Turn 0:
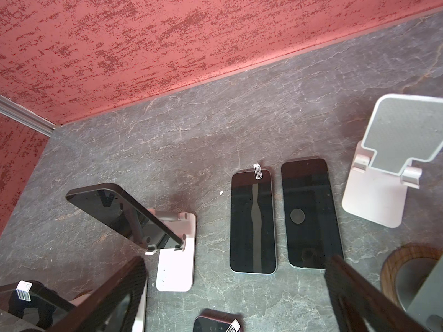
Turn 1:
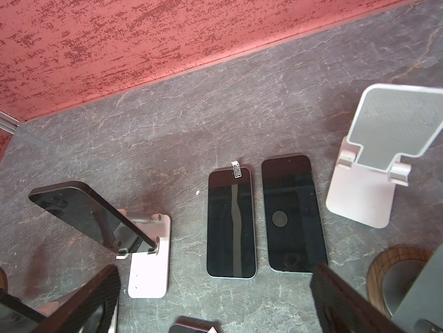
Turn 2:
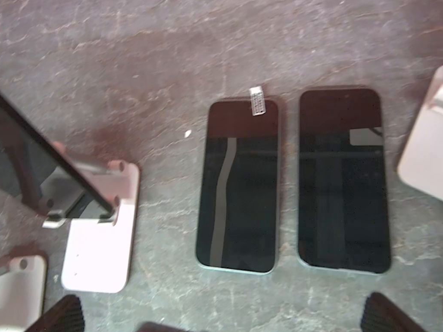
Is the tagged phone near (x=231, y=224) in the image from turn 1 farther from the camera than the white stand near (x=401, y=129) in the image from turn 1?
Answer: Yes.
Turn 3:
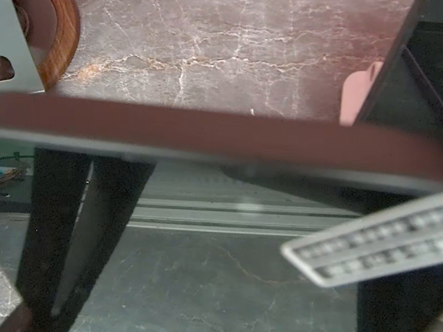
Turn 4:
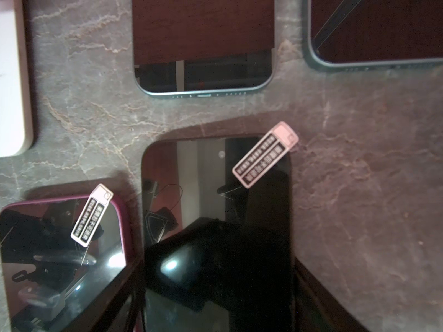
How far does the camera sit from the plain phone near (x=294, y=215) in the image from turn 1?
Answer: Approximately 0.27m.
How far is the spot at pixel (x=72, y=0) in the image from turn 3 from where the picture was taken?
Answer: Approximately 0.24m.
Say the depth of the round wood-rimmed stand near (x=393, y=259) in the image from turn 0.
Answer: Approximately 0.21m.
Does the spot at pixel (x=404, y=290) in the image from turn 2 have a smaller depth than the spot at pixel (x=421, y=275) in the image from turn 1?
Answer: No.
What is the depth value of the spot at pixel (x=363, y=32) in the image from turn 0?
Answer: Approximately 0.35m.
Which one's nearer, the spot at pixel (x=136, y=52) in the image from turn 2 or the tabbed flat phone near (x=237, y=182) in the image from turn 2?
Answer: The tabbed flat phone near (x=237, y=182) in the image from turn 2.
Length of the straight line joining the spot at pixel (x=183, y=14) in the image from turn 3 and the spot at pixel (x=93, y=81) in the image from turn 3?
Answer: Approximately 0.07m.
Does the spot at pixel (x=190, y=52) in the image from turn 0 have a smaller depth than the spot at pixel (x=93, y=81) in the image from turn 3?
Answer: No.
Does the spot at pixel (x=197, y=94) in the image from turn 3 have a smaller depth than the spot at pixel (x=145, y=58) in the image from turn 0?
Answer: Yes.
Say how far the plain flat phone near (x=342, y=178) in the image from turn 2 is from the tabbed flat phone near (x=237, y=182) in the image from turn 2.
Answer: Approximately 0.09m.
